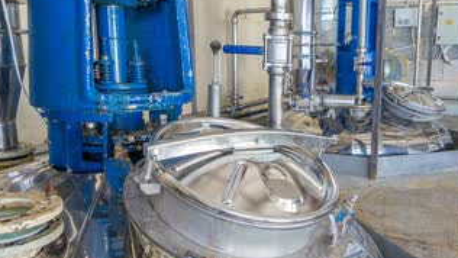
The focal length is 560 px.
max dimension of the stainless steel tank lid located at <245, 171>	0.51 meters
front-most of the stainless steel tank lid located at <245, 171>, the vertical metal shaft located at <215, 81>	the stainless steel tank lid
the vertical metal shaft located at <215, 81> physical width	0.04 meters
the round tank hatch located at <236, 199> distance from viewpoint	1.43 meters
